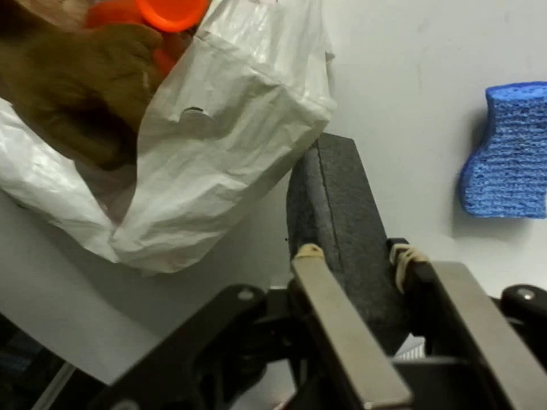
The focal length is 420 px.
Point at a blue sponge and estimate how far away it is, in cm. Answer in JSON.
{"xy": [539, 111], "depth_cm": 29.4}
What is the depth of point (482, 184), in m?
0.334
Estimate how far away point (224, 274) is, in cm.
49.0
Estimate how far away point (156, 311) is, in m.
0.561
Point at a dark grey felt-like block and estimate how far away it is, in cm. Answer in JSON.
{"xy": [357, 266], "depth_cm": 14.9}
